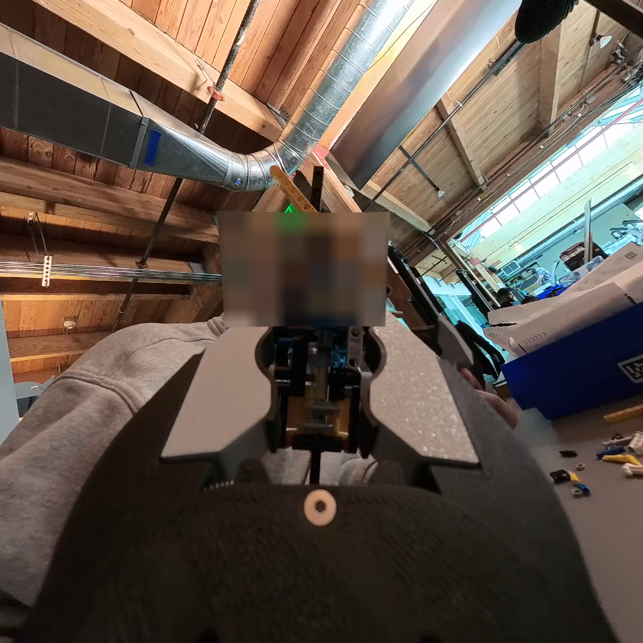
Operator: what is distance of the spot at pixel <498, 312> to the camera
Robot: 516 millimeters, roughly.
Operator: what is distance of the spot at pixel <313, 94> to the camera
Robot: 1847 millimeters, roughly.
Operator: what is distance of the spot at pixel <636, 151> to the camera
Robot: 4377 millimeters, roughly.
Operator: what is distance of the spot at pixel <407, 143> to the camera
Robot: 3628 millimeters, roughly.
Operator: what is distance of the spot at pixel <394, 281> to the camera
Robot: 1996 millimeters, roughly.
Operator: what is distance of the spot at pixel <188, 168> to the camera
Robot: 1747 millimeters, roughly.
